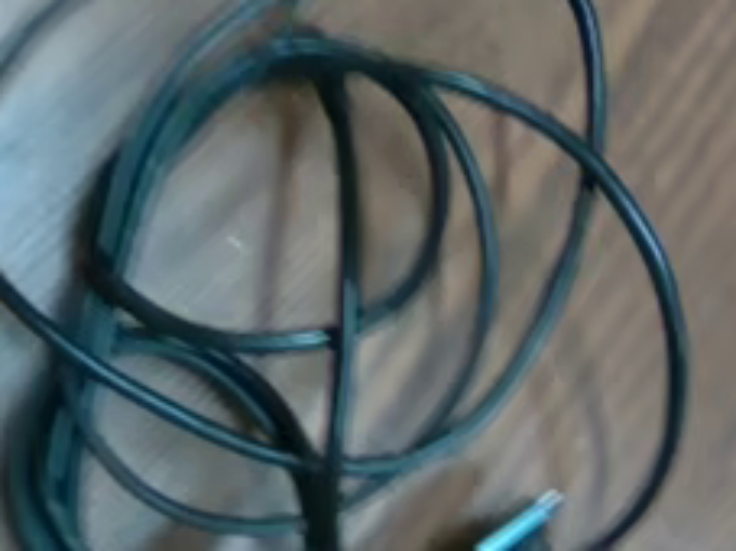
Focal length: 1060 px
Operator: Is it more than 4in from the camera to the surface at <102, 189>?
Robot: yes
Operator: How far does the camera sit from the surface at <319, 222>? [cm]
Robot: Estimated at 28.5cm.
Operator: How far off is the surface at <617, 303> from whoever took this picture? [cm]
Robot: The surface at <617, 303> sits about 32.4cm away.
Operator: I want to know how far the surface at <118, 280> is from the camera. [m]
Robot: Close to 0.240m.
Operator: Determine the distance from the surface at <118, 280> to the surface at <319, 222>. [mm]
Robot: 65mm or so.
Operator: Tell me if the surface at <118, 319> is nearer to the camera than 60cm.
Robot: yes
